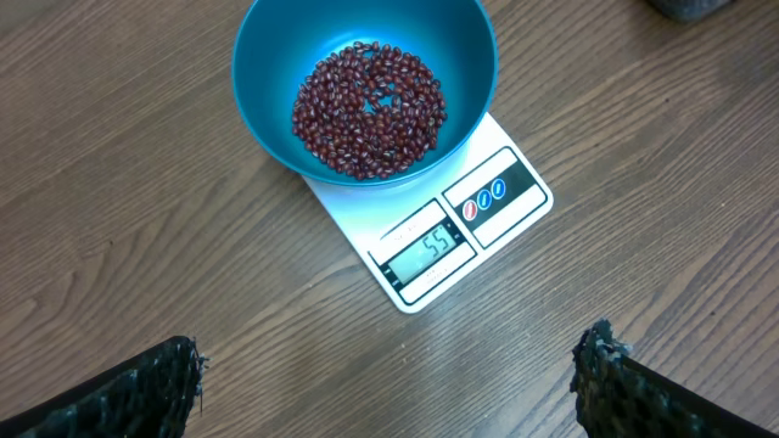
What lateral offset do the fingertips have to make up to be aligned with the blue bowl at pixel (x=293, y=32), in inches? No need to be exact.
left 3 inches

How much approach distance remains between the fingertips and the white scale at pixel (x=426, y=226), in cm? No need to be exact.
20 centimeters

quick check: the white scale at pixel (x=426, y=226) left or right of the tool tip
right

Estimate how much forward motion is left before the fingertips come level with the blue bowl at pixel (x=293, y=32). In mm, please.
250 millimeters

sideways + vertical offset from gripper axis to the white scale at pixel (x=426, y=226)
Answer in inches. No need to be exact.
right 1 inch; down 3 inches

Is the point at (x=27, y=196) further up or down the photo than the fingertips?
up

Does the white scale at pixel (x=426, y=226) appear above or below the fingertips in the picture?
above

